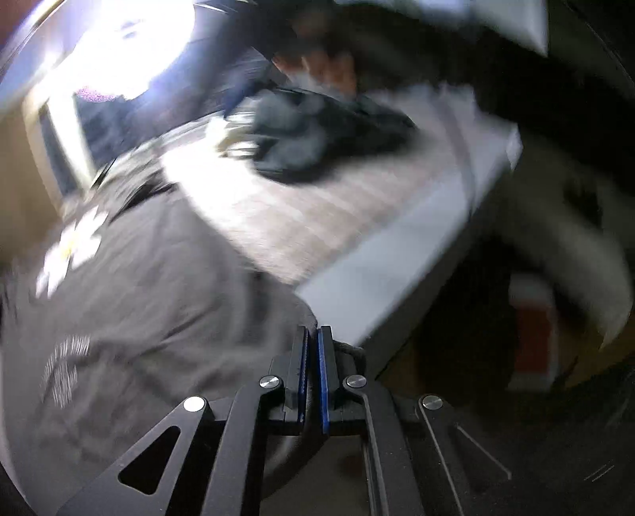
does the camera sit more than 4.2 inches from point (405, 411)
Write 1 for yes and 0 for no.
0
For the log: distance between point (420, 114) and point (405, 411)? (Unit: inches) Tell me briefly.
Somewhere around 22.7 inches.
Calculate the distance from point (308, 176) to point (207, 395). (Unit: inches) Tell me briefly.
Estimated: 9.5 inches.
